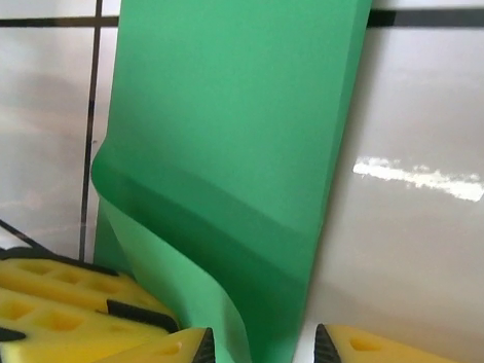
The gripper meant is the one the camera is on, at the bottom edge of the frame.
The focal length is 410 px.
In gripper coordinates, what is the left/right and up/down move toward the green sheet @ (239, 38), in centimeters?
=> left: 0.7 / up: 6.2
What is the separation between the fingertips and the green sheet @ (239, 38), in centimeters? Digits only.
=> 7.9
